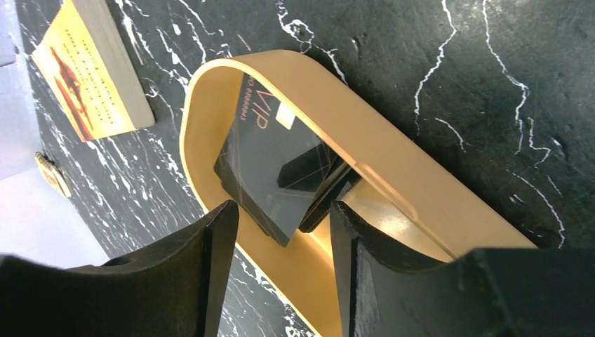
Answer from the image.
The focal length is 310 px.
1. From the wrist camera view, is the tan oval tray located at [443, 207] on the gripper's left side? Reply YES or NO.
NO
